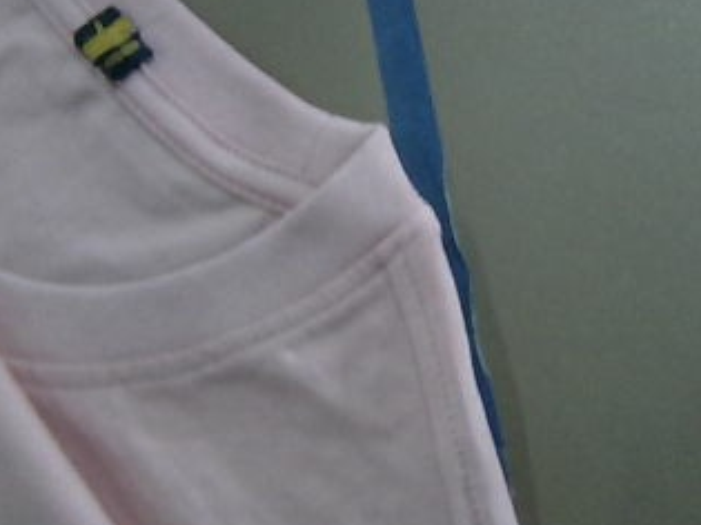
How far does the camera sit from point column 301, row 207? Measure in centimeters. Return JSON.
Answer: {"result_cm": 21.5}
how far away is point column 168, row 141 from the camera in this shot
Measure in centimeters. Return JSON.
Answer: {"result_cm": 22.4}
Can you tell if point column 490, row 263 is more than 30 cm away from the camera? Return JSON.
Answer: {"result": false}
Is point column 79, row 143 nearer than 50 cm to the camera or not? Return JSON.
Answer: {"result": true}
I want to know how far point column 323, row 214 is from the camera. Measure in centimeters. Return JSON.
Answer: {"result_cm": 21.3}
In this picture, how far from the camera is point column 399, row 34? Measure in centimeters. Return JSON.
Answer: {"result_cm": 21.8}
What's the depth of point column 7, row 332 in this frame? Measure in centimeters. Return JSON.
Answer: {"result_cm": 22.4}
